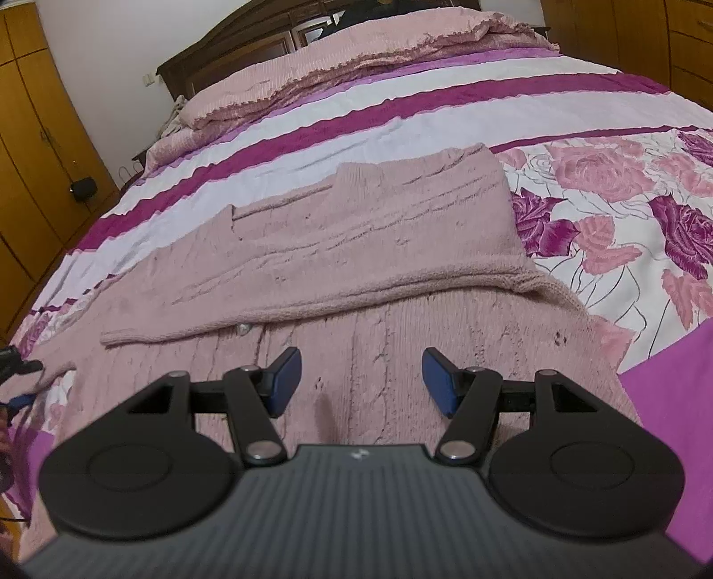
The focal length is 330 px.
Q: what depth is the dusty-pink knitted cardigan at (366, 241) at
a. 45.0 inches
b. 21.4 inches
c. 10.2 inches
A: c. 10.2 inches
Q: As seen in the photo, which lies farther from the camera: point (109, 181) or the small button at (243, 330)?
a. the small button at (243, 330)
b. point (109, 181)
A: b. point (109, 181)
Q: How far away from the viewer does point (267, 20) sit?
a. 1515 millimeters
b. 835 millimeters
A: a. 1515 millimeters
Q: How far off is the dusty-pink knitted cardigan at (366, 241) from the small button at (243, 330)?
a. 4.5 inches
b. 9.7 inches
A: a. 4.5 inches
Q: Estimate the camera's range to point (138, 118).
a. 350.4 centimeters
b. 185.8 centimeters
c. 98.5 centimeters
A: b. 185.8 centimeters
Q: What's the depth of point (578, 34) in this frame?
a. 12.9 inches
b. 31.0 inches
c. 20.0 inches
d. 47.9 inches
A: d. 47.9 inches
